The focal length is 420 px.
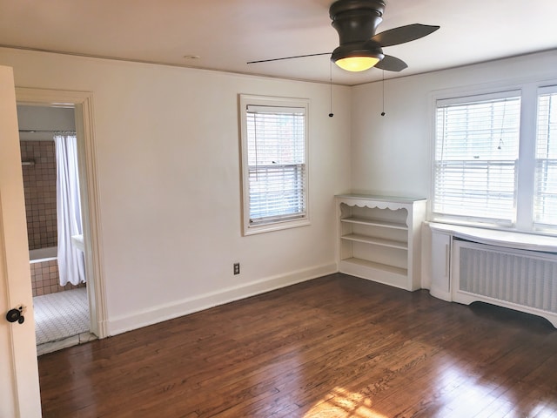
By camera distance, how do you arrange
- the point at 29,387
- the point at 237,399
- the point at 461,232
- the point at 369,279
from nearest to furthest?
the point at 29,387 → the point at 237,399 → the point at 461,232 → the point at 369,279

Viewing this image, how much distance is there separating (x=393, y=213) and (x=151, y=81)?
124 inches

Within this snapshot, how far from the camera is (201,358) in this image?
10.9 ft

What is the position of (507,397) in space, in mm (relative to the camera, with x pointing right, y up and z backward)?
(1467, -1205, -2693)

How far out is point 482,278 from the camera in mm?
4156

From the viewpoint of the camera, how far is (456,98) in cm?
448

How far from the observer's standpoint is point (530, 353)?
3.27 metres

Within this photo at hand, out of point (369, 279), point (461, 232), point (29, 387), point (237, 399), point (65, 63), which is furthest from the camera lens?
point (369, 279)

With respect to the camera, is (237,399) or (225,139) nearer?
(237,399)

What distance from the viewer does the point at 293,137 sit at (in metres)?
5.02

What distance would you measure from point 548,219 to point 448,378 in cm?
198

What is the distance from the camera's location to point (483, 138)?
433 centimetres

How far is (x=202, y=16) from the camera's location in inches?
102

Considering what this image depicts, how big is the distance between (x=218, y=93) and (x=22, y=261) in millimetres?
2755

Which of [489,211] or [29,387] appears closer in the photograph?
[29,387]

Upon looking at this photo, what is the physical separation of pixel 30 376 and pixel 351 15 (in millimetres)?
2592

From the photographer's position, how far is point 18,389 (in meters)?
2.03

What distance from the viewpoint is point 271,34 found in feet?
9.84

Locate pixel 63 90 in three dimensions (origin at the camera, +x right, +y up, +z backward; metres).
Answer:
(-1.74, 0.96, -3.40)

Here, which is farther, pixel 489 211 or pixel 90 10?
pixel 489 211

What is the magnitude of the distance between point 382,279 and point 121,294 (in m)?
2.97

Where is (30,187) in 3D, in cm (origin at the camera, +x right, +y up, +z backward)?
(-323, 28, -547)

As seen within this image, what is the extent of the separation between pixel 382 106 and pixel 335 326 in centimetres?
282
